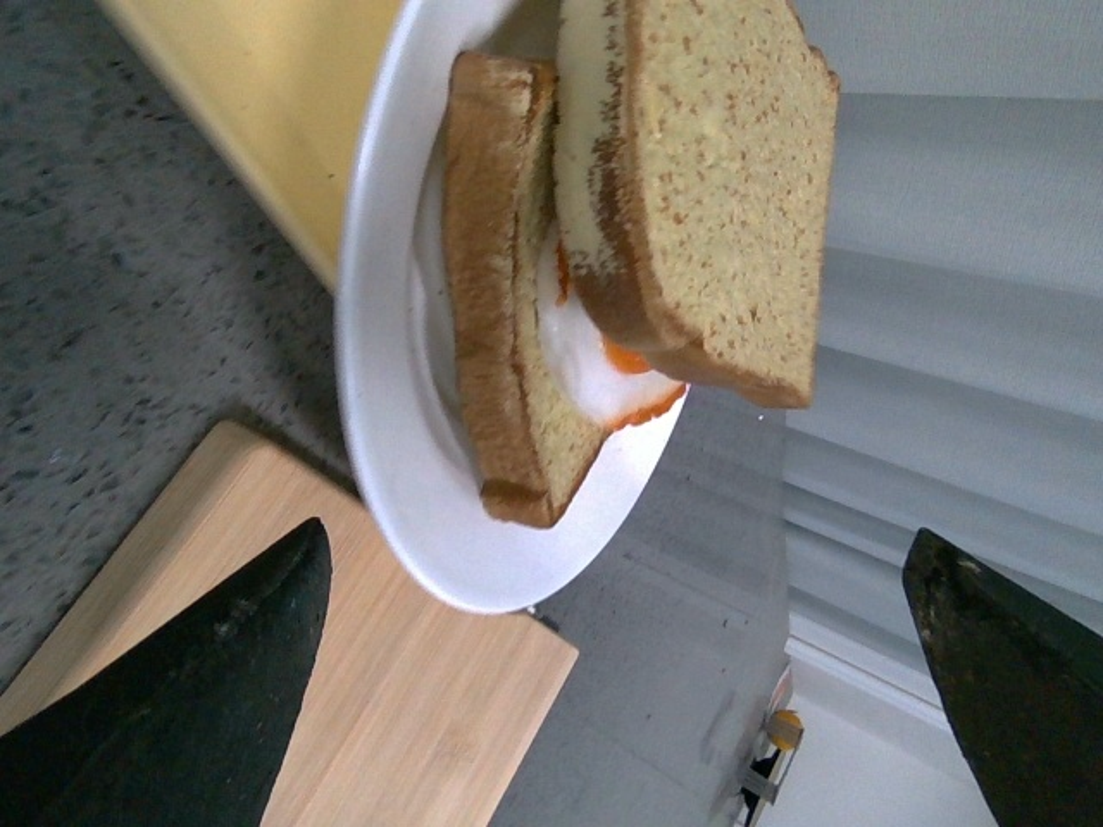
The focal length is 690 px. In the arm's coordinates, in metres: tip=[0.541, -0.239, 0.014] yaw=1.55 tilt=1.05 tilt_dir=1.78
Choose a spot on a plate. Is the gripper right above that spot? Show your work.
Plate: pixel (492, 567)
Spot straight below the gripper: (359, 470)
Error right in the picture ~ 0.053 m
Error up in the picture ~ -0.049 m
Picture right, in the arm's axes = (cos(yaw), sin(yaw)) = (cos(1.55), sin(1.55)) = (0.021, 1.000)
Picture up, in the arm's axes = (-sin(yaw), cos(yaw)) = (-1.000, 0.021)
Move = error right * picture right + error up * picture up = 0.053 * (0.021, 1.000) + (-0.049) * (-1.000, 0.021) = (0.050, 0.052) m
New position = tip + move = (0.541, -0.239) + (0.050, 0.052) = (0.591, -0.187) m
Distance to move = sqrt(0.050**2 + 0.052**2) = 0.072 m
Lined up (within 0.02 m)? 0.072 >= 0.02, so no
